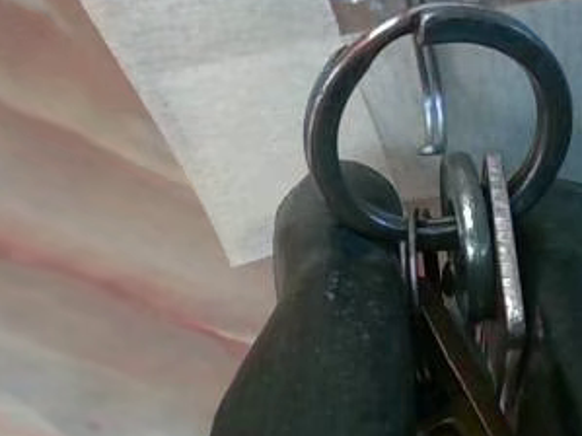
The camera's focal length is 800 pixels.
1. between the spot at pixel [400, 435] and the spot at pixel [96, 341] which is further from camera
spot at pixel [96, 341]
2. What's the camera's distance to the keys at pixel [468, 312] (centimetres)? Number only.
8.4
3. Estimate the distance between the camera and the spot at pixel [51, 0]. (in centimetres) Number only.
10.0
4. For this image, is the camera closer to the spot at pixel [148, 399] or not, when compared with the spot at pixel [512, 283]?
no
